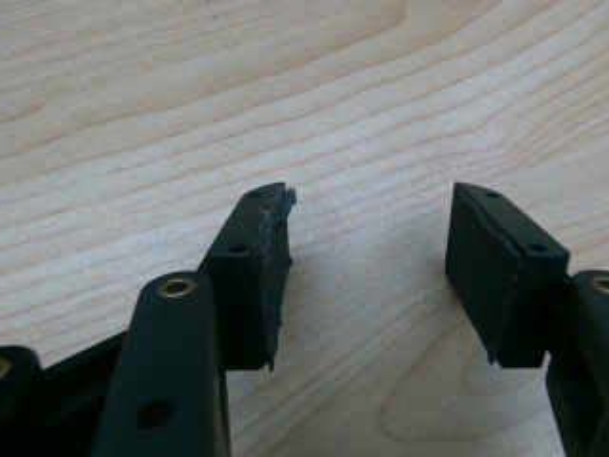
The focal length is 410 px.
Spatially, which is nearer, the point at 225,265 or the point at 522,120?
the point at 225,265

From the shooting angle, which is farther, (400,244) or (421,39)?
(421,39)

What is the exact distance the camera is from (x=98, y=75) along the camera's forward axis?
0.478 ft

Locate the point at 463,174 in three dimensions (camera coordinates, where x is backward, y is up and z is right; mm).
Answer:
(-118, 16, 47)

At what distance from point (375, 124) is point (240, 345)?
3.20 inches

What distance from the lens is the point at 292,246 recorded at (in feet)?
0.364

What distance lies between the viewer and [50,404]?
6.4 cm

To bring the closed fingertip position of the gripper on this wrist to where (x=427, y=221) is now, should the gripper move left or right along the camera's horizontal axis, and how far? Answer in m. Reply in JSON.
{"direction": "right", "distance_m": 0.019}

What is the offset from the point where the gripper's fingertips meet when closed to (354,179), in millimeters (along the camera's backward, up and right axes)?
(-12, 10, 0)

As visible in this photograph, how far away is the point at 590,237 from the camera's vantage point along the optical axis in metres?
0.106

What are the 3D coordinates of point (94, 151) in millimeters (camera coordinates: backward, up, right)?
(-130, 23, -63)

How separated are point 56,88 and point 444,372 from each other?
14.8cm

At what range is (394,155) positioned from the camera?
12.2cm

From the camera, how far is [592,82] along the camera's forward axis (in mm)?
131

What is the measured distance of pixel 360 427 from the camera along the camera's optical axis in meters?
0.090

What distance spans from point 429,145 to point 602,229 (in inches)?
2.11

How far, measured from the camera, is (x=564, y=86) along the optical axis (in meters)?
0.130

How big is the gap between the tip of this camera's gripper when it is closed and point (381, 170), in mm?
20

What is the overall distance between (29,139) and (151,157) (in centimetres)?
3.9

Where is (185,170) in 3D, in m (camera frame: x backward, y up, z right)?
(-0.125, 0.017, -0.034)

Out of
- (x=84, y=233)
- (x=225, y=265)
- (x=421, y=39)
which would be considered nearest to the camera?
(x=225, y=265)

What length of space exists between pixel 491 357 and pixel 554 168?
6.9cm

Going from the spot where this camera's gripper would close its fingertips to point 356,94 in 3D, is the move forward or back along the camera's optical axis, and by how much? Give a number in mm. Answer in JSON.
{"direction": "forward", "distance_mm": 28}

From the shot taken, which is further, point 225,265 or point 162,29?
point 162,29

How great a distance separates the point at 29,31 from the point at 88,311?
4.50 inches

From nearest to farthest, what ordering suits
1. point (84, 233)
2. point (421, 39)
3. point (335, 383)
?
point (335, 383), point (84, 233), point (421, 39)

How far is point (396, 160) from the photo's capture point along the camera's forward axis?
0.121 m
